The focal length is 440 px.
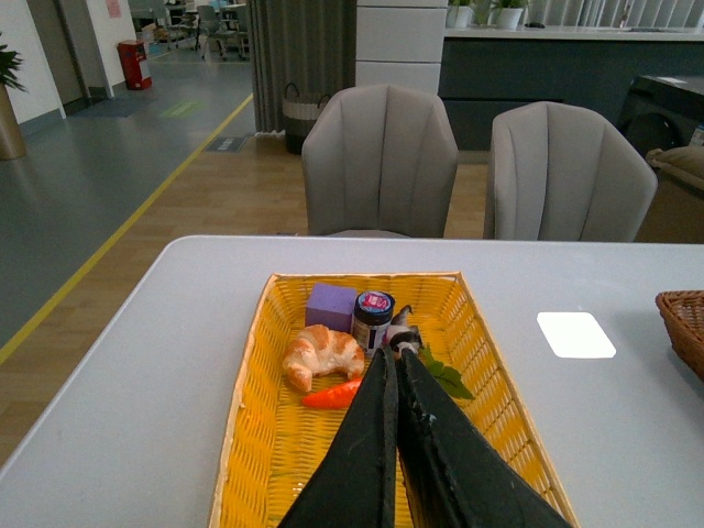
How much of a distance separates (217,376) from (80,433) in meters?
0.155

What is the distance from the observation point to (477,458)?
66 mm

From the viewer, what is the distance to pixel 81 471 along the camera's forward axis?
44.0 cm

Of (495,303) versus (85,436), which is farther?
(495,303)

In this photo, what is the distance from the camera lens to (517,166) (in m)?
1.093

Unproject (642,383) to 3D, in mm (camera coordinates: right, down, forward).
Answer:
(367, 143, 547)

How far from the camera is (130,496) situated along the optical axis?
0.417m

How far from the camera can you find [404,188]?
1.275 meters

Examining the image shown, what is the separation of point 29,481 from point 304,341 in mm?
305

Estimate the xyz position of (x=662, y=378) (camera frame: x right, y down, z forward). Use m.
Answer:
(0.397, 0.139, 0.555)

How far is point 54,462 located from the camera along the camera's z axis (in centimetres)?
44.9

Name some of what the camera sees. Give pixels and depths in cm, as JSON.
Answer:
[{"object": "yellow basket", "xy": [248, 429], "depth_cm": 42.1}]

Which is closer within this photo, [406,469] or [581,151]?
[406,469]

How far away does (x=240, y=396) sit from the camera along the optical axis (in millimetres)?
432

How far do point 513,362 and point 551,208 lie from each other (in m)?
0.727

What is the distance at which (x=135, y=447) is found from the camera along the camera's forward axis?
46.4cm

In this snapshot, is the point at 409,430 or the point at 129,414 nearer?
the point at 409,430

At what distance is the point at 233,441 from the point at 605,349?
0.503m
